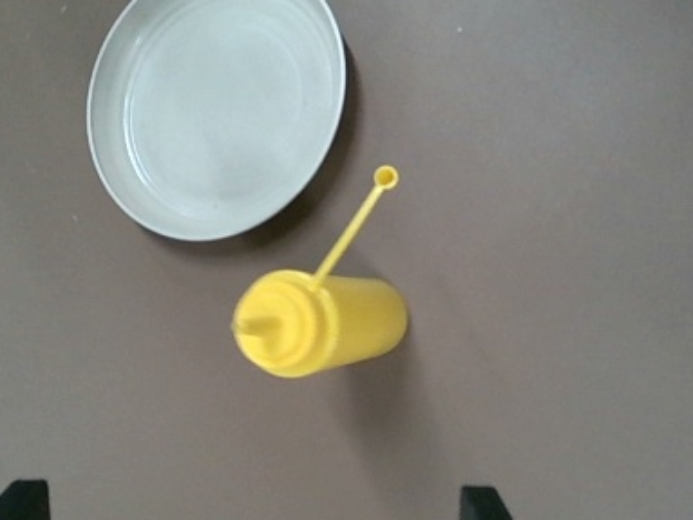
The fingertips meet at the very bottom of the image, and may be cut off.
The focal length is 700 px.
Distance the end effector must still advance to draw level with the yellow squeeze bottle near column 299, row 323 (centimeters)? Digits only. 13.2
